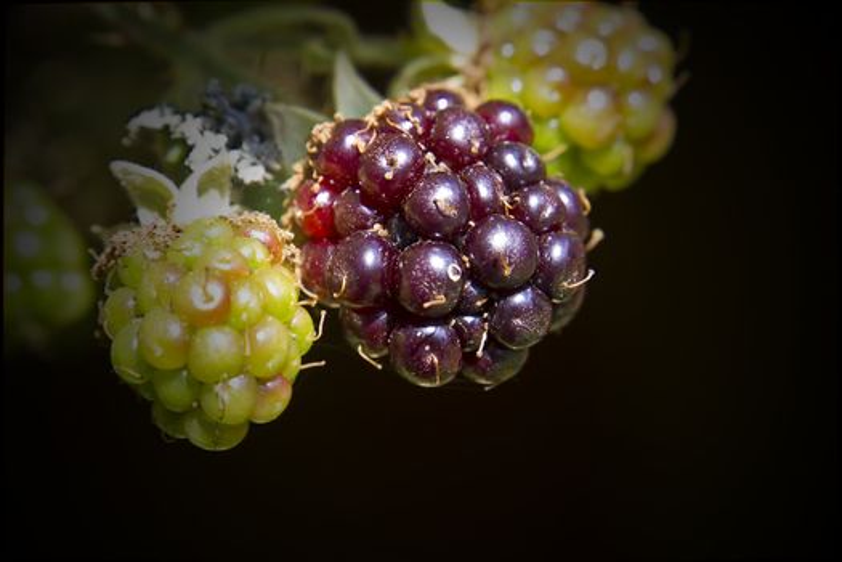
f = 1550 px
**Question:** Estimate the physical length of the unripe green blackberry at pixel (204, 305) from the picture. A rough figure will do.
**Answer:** 2 centimetres

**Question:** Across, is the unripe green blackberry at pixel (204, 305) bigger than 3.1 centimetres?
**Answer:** no

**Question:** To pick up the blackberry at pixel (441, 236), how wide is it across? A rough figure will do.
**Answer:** 2 centimetres

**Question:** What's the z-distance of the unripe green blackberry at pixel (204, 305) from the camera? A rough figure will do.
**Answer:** 10 centimetres

